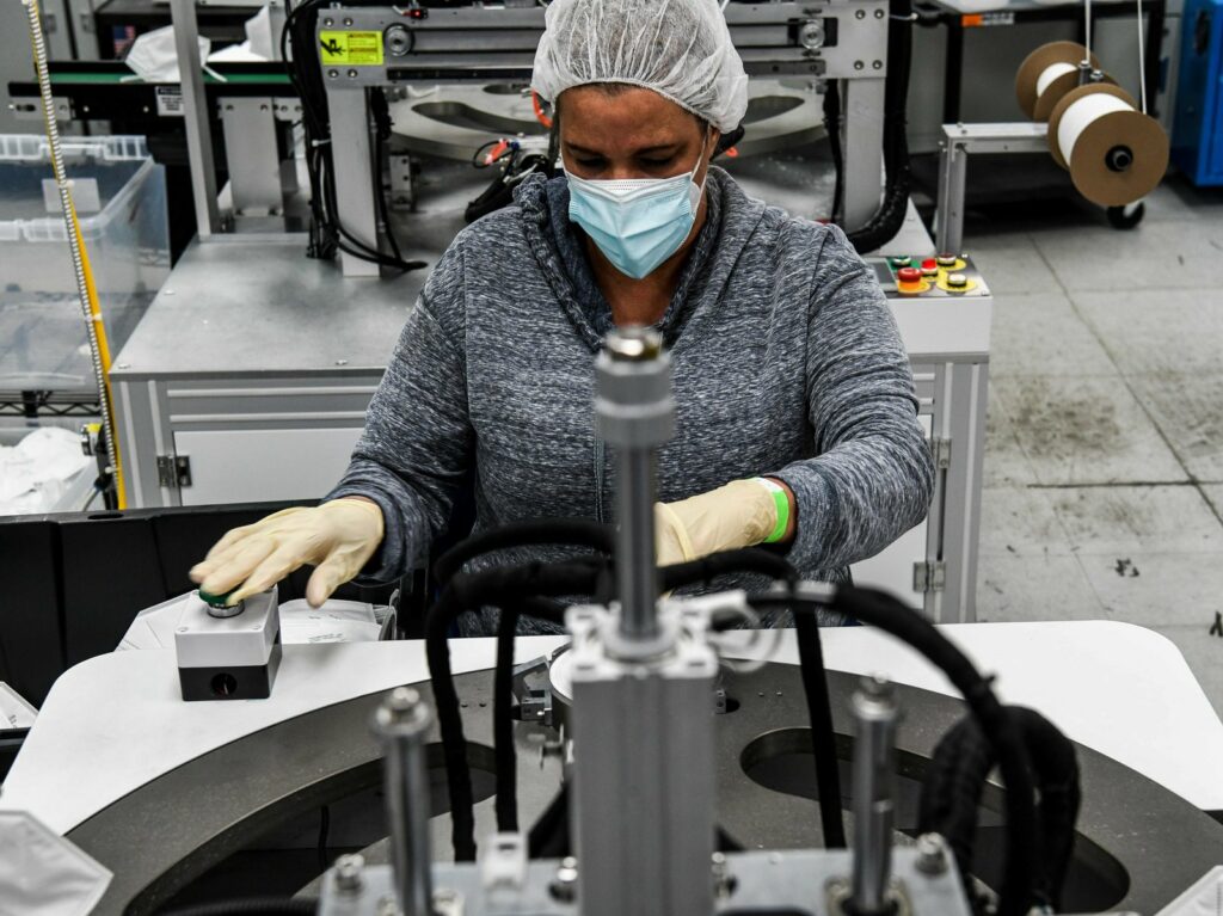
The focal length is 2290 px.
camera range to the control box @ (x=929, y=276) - 3.3 meters
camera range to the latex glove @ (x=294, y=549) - 2.1 meters
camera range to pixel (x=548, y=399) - 2.4 meters
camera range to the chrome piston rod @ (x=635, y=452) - 1.4 meters
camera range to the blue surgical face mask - 2.3 meters
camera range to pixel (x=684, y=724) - 1.5 meters
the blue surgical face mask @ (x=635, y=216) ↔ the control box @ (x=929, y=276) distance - 1.0 meters
